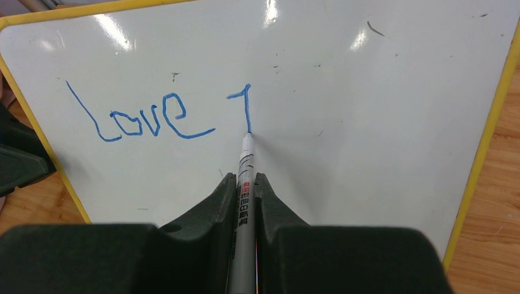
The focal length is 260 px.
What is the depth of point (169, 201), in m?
0.239
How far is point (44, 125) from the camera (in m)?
0.217
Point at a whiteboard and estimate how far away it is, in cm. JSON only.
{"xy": [371, 94], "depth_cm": 17.1}
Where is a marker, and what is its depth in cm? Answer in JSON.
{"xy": [241, 282], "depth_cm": 8.1}
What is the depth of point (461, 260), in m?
0.276
